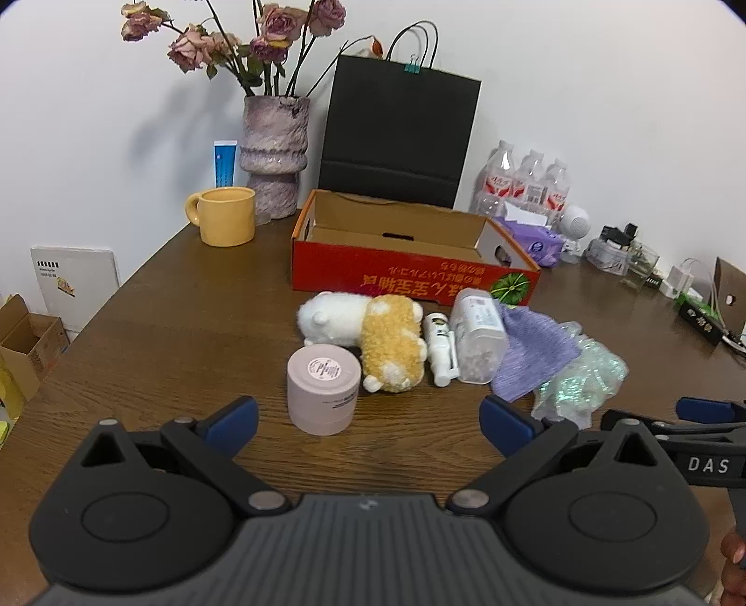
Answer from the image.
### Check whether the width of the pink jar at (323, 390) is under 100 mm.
Yes.

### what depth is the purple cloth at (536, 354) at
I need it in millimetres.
325

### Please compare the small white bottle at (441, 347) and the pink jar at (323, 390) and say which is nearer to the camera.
pink jar

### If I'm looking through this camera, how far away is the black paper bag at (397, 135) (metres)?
0.551

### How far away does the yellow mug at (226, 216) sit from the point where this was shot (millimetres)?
487

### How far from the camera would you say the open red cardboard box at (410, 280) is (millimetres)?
431

